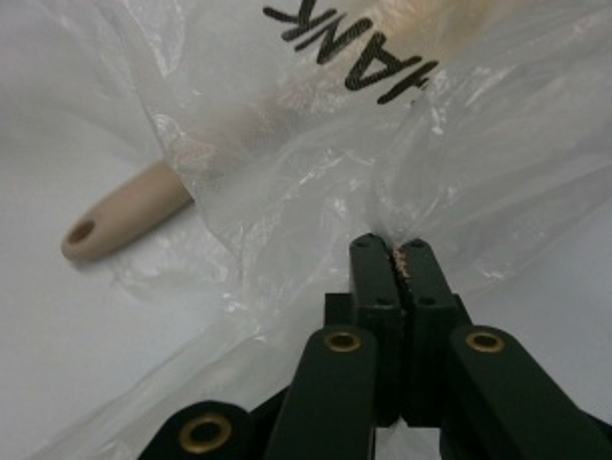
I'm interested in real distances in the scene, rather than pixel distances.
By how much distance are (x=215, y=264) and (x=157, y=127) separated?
0.257 ft

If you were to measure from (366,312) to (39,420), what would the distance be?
14.2 cm

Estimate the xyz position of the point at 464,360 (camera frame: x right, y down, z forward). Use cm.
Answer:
(2.3, 1.9, 6.1)

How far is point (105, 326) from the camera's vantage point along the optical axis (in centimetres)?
17.4

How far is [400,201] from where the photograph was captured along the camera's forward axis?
126 millimetres

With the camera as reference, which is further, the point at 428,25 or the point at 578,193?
the point at 428,25

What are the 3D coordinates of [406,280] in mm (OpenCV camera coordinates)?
(20, 10, 83)

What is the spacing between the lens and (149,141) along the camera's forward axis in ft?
0.719

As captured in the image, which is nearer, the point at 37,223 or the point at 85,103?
the point at 37,223

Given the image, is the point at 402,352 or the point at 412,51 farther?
the point at 412,51

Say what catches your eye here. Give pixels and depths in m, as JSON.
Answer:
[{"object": "wooden handle", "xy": [123, 221], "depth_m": 0.187}]

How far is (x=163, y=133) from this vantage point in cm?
20.6

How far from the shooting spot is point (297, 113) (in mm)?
195

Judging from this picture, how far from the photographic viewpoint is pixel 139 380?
0.160 meters

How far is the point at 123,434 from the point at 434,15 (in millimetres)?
213

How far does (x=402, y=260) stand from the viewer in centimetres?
9.1

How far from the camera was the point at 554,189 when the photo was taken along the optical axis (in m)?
0.161

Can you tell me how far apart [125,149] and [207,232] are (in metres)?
0.068
